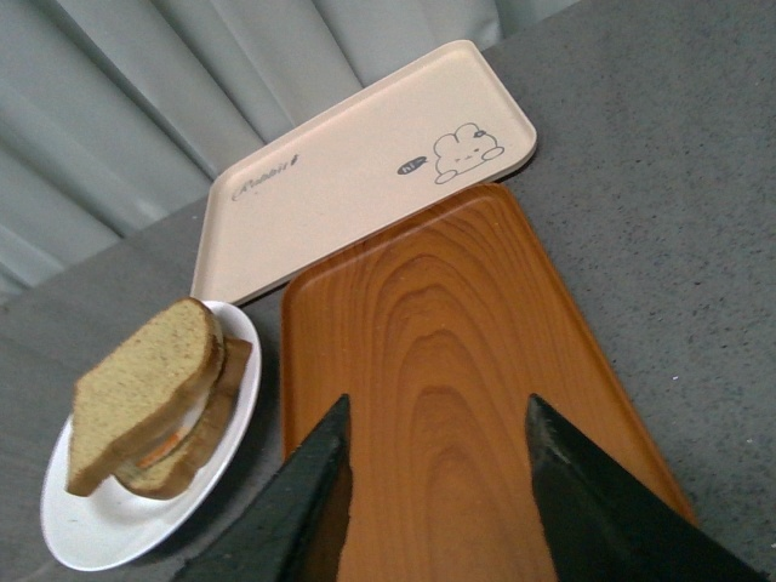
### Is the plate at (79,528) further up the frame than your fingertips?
no

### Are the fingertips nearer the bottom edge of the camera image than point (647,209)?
yes

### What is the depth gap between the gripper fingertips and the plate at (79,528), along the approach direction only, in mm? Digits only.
151

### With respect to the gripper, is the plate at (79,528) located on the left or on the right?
left

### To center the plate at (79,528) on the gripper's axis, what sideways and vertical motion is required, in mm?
left by 245 and down by 267

